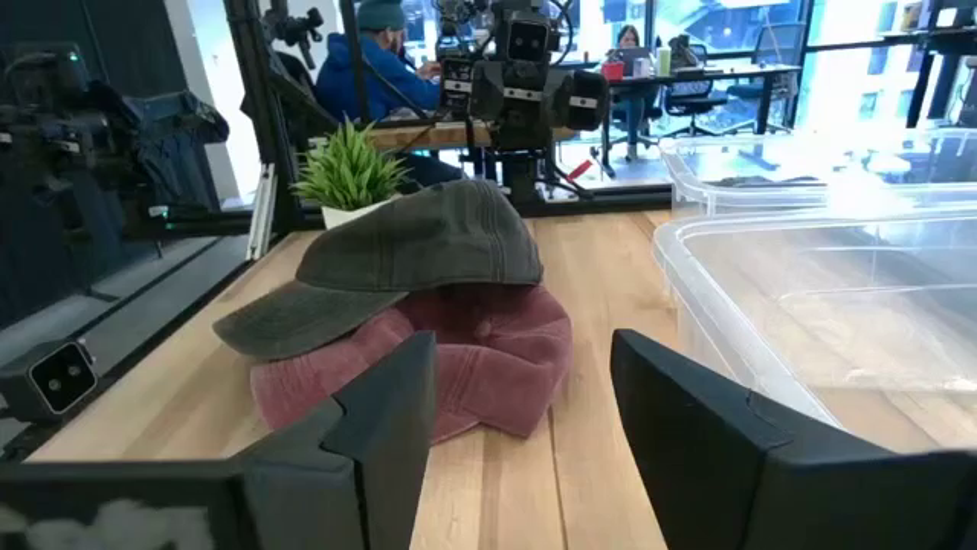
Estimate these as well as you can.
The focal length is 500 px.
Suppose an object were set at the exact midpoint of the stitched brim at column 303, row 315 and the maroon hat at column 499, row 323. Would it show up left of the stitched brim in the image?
No.

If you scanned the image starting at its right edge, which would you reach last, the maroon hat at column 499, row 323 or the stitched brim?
The stitched brim.

